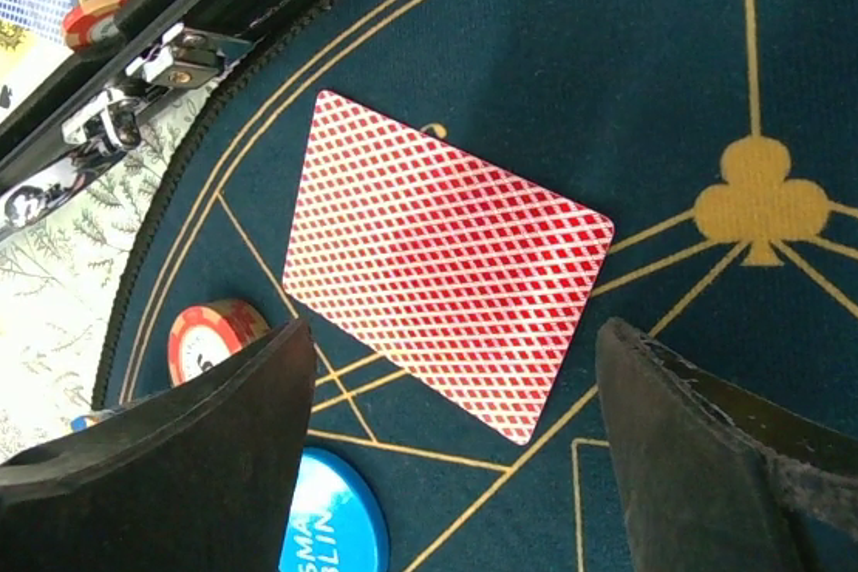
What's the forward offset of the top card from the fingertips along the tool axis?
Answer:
2.5 cm
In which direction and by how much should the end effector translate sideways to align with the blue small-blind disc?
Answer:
left 3.6 cm
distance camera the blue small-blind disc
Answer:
19.9 cm
